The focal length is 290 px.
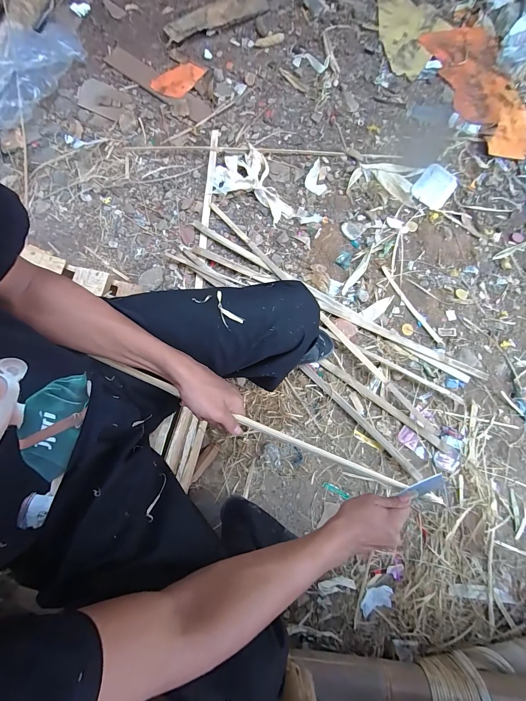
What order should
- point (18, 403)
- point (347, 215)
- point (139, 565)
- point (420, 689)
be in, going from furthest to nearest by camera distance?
1. point (347, 215)
2. point (420, 689)
3. point (139, 565)
4. point (18, 403)

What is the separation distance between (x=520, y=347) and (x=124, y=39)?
1.826m

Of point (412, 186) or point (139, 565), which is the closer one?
point (139, 565)

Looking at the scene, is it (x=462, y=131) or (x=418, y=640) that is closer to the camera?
(x=418, y=640)

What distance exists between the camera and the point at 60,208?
976 millimetres

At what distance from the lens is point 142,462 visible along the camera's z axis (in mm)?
414

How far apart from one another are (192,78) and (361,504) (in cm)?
149.5

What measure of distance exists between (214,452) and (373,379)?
506 mm

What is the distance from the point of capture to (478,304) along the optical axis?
3.048 feet

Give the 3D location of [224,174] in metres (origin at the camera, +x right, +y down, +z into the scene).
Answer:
(-0.135, -0.613, 1.005)

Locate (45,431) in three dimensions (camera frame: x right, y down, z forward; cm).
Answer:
(-23.4, 8.8, 31.0)

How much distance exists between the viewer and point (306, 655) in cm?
50.2

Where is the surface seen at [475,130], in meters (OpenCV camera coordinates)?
(0.768, -0.798, 1.043)

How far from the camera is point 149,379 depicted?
15.64 inches

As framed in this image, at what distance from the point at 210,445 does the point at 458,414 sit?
28.52 inches

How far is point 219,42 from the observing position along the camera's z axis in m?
1.149

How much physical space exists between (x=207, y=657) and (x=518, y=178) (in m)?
1.513

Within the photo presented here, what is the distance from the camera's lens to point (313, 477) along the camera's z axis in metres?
0.800

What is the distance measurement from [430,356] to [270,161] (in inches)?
33.99

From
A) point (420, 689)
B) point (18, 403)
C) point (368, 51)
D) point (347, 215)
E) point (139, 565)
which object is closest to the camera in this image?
point (18, 403)

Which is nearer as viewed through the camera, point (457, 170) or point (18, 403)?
point (18, 403)

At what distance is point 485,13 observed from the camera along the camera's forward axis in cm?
112.7

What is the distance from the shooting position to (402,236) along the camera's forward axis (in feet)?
3.202
